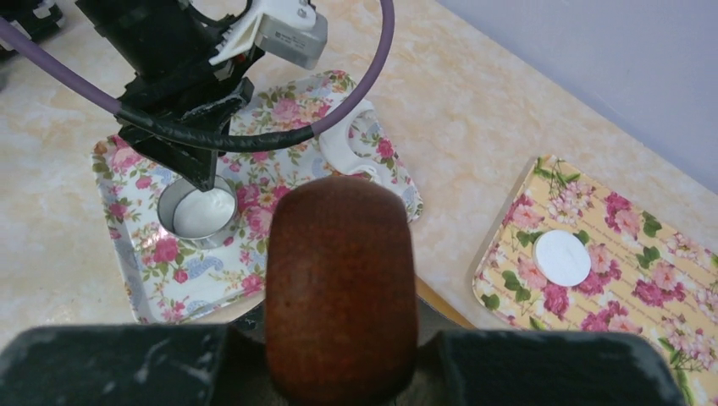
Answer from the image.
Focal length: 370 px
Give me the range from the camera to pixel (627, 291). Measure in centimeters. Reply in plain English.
The z-distance from the camera to pixel (627, 291) is 39.6 centimeters.

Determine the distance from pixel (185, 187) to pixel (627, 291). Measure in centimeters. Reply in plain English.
As the crow flies, pixel (185, 187) to pixel (627, 291) is 48.7 centimeters.

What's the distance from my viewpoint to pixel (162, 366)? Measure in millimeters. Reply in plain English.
Pixel (162, 366) has a depth from the camera of 32 millimeters.

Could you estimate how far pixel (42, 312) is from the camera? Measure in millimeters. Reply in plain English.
Relative to the camera, pixel (42, 312) sits at a depth of 323 millimeters.

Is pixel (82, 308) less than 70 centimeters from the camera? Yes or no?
yes

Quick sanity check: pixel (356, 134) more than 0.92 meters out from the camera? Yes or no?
no

